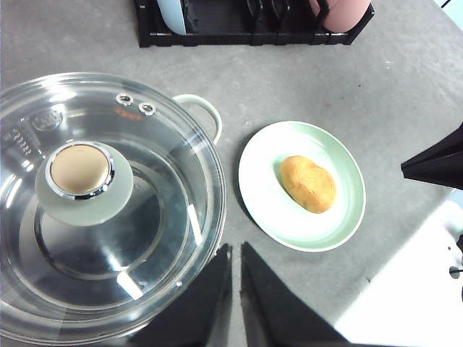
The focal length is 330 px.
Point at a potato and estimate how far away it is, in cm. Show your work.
Location: (307, 182)
Opposite edges: (285, 159), (331, 205)
Apparent size = sqrt((331 - 285)^2 + (205 - 159)^2) = 65 px
True size ≈ 9.4 cm
Depth = focal length * true size / apparent size = 330 * 9.4 / 65 = 47.7 cm
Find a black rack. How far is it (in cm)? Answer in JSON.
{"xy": [214, 22], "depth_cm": 58.2}
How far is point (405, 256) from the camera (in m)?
0.517
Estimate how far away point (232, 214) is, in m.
0.471
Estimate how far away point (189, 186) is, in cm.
40.3
